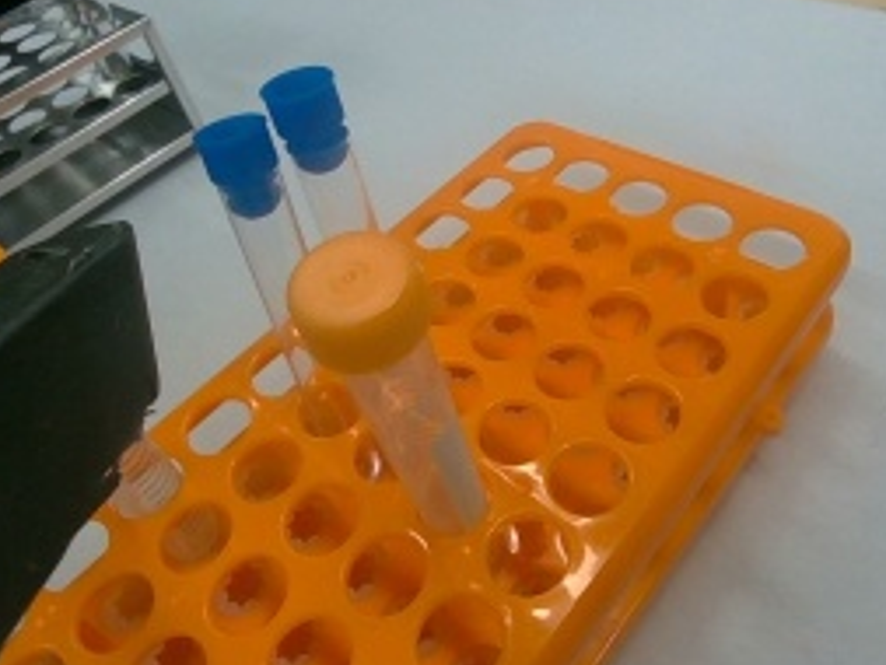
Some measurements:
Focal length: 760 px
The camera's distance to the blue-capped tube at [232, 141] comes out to 160 mm.
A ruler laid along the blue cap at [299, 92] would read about 23 mm.
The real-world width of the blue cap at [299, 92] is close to 15 mm.
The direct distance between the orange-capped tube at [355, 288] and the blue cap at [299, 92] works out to 63 mm.
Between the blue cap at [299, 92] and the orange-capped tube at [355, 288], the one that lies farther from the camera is the blue cap.
